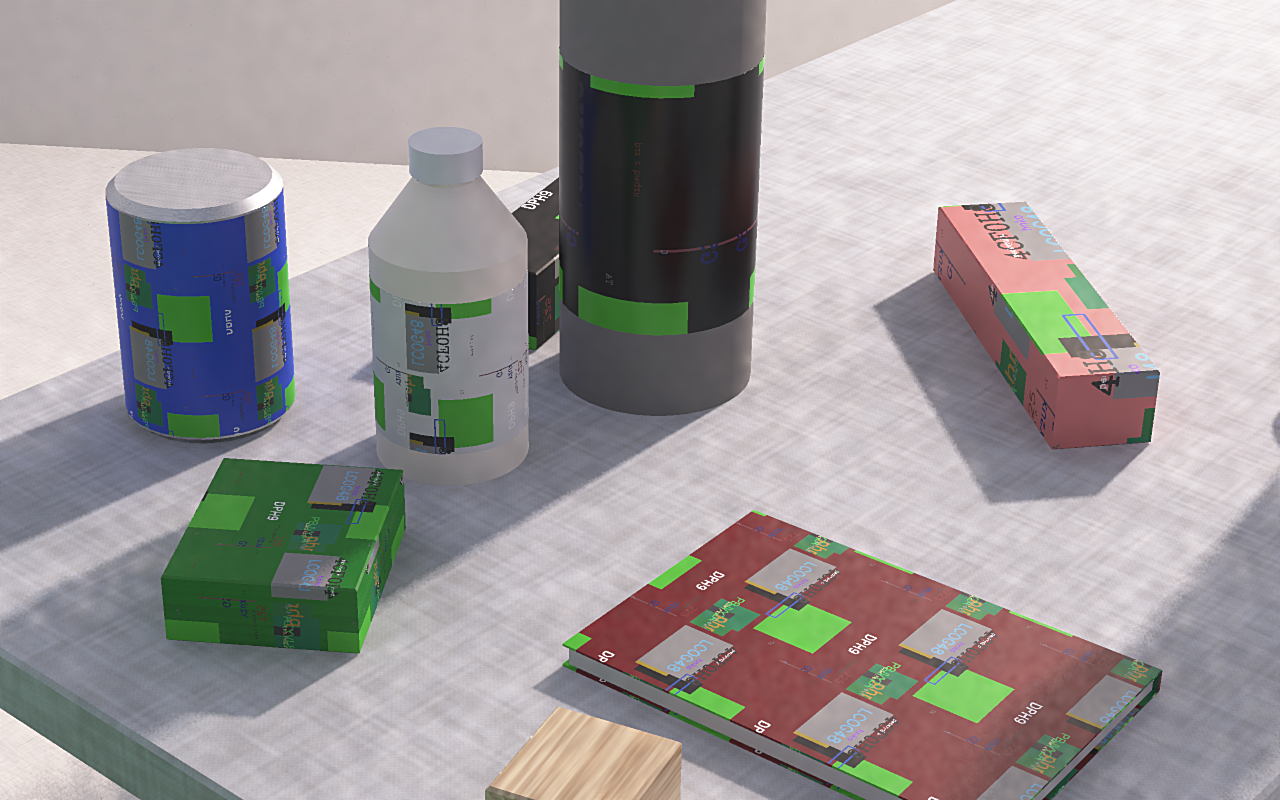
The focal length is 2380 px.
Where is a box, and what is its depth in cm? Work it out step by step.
Pixel: (285, 556)
Opposite edges: (177, 547), (392, 562)
Span in the image = √((392 − 177)² + (562 − 547)²) = 216 px
True span ≈ 8.3 cm
Depth = focal length × true span ÷ span in the image = 2380 × 8.3 ÷ 216 = 91.5 cm
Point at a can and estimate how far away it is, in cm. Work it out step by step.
Pixel: (202, 293)
Opposite edges: (190, 148), (218, 442)
Span in the image = √((218 − 190)² + (442 − 148)²) = 295 px
True span ≈ 12.7 cm
Depth = focal length × true span ÷ span in the image = 2380 × 12.7 ÷ 295 = 102.5 cm
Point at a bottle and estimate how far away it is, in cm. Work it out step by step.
Pixel: (449, 320)
Opposite edges: (443, 127), (455, 484)
Span in the image = √((455 − 443)² + (484 − 127)²) = 357 px
True span ≈ 15.0 cm
Depth = focal length × true span ÷ span in the image = 2380 × 15.0 ÷ 357 = 100.0 cm
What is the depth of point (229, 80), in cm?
331.1
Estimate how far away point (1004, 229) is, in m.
1.15
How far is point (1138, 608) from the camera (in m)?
0.93
